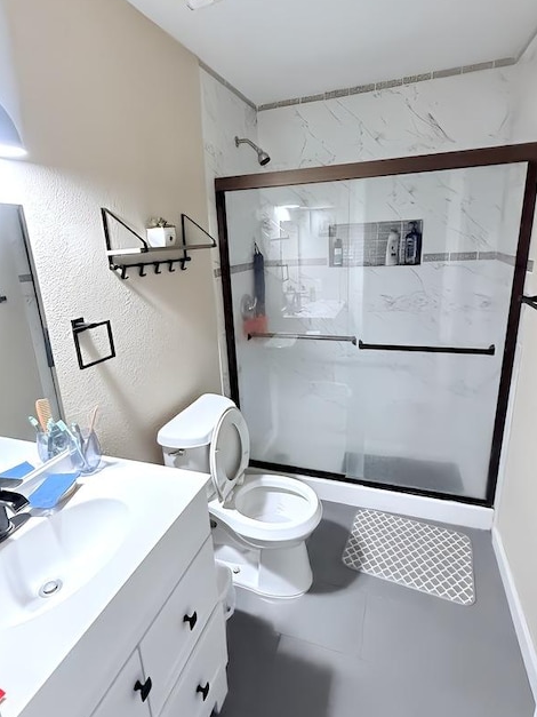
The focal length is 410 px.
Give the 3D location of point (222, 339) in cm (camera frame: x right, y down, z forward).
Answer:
(-26, -11, 226)

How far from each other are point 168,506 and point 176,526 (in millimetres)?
63

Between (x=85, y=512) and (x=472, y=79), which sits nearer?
(x=85, y=512)

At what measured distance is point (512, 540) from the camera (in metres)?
1.81

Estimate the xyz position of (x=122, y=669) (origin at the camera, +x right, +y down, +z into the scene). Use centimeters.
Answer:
(-31, 65, 86)

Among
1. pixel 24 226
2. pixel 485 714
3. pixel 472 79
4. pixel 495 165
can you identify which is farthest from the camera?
pixel 472 79

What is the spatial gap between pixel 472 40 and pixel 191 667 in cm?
258

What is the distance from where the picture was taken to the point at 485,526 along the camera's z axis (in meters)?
2.17

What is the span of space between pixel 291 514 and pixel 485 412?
1.13 meters

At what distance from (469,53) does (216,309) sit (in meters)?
1.69

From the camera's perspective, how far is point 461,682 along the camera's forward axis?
1.47 meters

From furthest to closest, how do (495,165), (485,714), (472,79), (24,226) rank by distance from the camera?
(472,79)
(495,165)
(485,714)
(24,226)

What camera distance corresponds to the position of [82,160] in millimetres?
1269

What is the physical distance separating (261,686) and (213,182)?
7.03ft

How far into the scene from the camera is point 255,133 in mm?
2462

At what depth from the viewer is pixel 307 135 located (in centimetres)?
239

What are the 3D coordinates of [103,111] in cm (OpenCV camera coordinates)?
(-56, -83, 134)

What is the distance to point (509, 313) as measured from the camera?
1.91m

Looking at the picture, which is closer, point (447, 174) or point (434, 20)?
point (434, 20)

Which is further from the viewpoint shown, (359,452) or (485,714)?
(359,452)

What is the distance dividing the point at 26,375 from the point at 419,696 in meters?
1.66

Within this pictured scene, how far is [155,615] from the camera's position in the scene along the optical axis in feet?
3.17

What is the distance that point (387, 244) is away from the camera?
2265 mm
